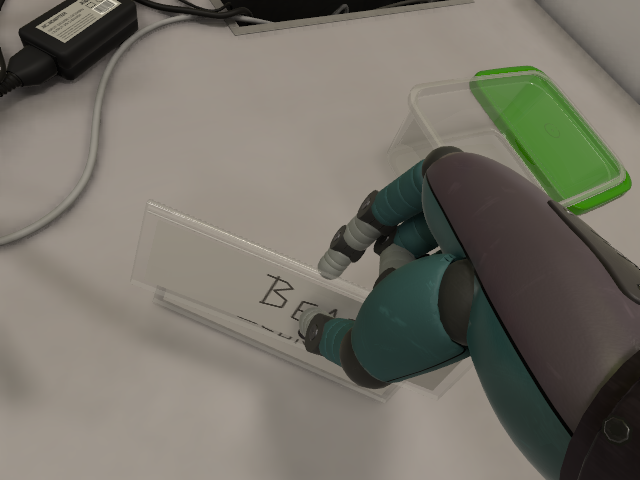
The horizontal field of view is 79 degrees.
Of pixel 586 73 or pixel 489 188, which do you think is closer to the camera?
pixel 489 188

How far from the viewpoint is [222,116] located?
351mm

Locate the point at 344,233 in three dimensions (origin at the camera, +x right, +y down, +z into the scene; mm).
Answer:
(12, -3, 188)

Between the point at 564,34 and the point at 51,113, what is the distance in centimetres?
77.8

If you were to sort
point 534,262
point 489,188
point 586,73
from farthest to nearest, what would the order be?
point 586,73, point 489,188, point 534,262

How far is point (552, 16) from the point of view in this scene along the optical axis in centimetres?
68.9

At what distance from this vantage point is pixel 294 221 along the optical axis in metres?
0.33

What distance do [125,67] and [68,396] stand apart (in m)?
0.27

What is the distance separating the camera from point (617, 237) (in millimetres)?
456

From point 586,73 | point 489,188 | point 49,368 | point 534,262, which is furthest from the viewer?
point 586,73

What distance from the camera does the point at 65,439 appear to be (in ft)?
0.70

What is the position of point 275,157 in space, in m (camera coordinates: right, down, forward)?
(-0.040, -0.075, 0.349)

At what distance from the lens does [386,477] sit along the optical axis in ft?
0.84

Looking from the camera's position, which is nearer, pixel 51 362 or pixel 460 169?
pixel 460 169

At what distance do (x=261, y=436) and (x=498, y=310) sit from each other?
211 mm

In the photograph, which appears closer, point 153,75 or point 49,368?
point 49,368

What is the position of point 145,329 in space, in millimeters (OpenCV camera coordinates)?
(-114, 58, 252)

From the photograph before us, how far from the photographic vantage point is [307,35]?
17.47 inches

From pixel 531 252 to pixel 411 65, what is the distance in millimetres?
461

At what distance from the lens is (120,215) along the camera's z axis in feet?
0.92

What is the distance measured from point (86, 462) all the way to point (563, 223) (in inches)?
10.04

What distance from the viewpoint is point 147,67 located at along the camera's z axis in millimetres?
350

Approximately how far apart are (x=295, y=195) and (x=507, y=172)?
23.7cm
